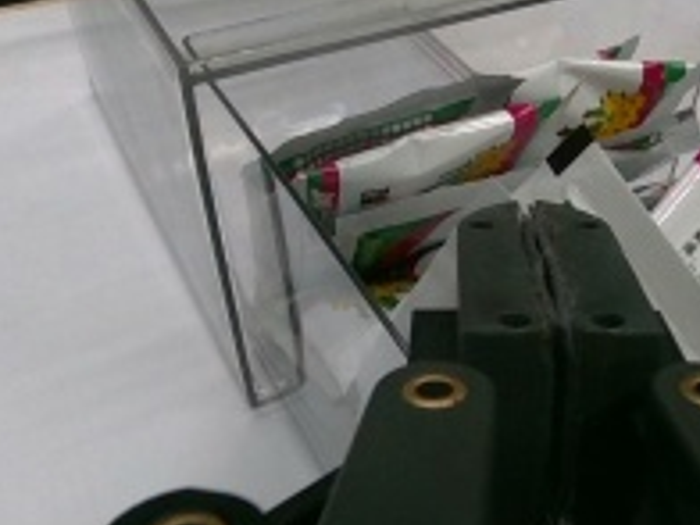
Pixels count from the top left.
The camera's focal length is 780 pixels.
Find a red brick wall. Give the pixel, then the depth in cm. Not in frame.
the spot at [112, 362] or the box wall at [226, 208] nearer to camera box wall at [226, 208]
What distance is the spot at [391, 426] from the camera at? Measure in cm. 6.7
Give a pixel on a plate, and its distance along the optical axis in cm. Not in this picture.
